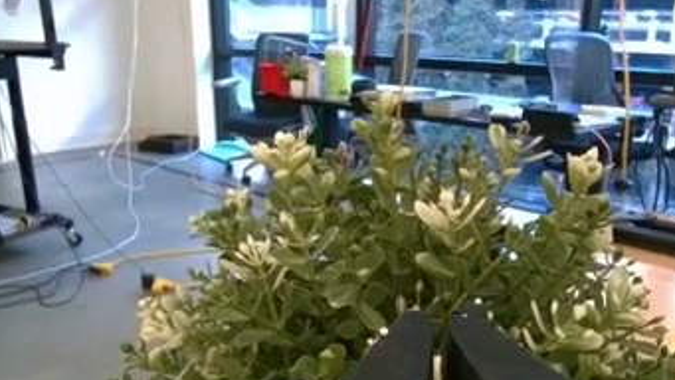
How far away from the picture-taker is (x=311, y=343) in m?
0.17

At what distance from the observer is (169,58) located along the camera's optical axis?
5.24m

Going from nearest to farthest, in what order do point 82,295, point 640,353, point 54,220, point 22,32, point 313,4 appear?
point 640,353
point 82,295
point 54,220
point 22,32
point 313,4

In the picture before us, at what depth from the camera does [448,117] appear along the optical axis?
88.81 inches

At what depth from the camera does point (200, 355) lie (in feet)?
0.59

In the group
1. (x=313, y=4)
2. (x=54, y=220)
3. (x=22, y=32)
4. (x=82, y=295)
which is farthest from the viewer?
(x=313, y=4)

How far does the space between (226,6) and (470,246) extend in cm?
538.5

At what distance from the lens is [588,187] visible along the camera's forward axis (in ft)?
0.57

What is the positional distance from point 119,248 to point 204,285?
326.3 cm

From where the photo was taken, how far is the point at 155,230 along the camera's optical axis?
353.2 cm

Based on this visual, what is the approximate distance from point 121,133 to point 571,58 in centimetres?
334.6

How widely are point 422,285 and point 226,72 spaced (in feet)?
17.58

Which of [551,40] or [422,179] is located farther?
[551,40]

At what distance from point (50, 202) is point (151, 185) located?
696mm

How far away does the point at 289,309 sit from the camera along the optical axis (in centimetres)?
17.1

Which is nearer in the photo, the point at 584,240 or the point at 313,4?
the point at 584,240

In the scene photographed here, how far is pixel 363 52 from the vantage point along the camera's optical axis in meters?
4.57

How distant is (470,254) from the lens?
174 millimetres

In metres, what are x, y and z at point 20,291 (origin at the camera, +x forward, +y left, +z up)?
(2.756, 1.329, -0.432)

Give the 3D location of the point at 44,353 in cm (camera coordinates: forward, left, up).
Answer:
(224.9, 101.1, -56.8)

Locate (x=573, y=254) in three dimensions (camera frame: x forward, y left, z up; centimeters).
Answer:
(17.4, -6.6, -1.8)

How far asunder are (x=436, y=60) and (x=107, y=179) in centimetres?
240.5

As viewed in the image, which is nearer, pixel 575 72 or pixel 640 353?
pixel 640 353
